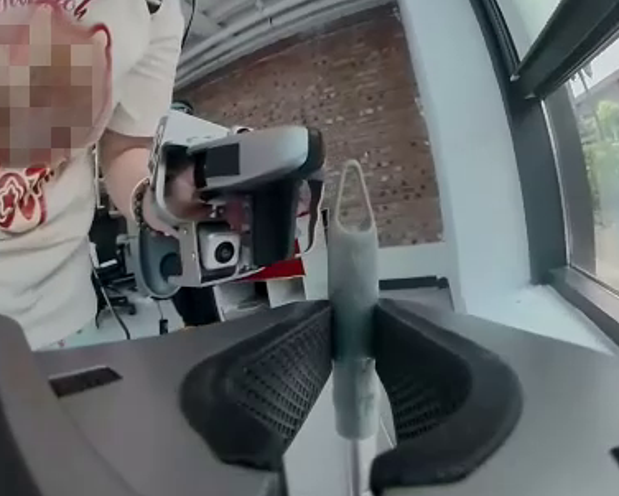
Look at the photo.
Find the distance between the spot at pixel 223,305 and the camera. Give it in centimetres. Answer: Around 222.7 cm.
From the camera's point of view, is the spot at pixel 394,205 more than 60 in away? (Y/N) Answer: Y.
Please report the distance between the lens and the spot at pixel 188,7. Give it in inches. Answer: Around 66.8 in.
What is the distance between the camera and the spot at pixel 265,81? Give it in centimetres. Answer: Around 224.1 cm.
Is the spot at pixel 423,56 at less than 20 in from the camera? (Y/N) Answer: N.
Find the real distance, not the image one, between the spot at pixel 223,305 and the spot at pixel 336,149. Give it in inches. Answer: Around 66.1 in.
